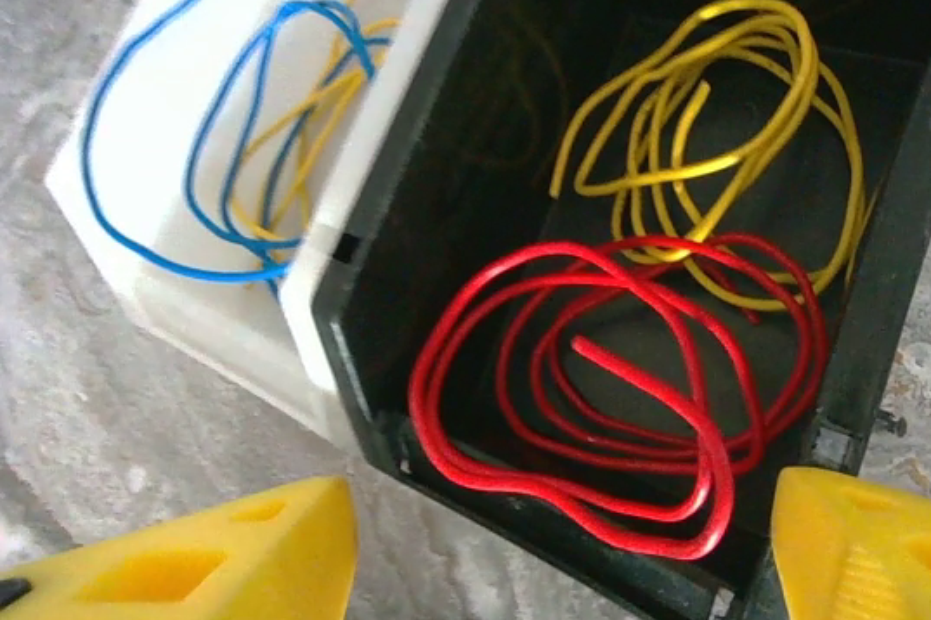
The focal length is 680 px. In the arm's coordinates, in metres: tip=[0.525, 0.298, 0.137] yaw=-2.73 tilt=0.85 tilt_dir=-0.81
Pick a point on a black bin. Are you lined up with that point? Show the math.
Black bin: pixel (434, 129)
Going straight down, the gripper lands at: (666, 499)
Offset right in the picture ≈ -0.044 m
Offset up in the picture ≈ 0.086 m
Picture right, in the arm's axes = (cos(yaw), sin(yaw)) = (cos(-2.73), sin(-2.73)) = (-0.916, -0.400)
Picture up, in the arm's axes = (-sin(yaw), cos(yaw)) = (0.400, -0.916)
Move = offset right × picture right + offset up × picture up = -0.044 × (-0.916, -0.400) + 0.086 × (0.400, -0.916) = (0.075, -0.061) m
New position = tip + move = (0.525, 0.298) + (0.075, -0.061) = (0.600, 0.237) m
Length of the move = √(0.075² + (-0.061)²) = 0.097 m
Lined up (within 0.02 m)? 0.097 ≥ 0.02, so no
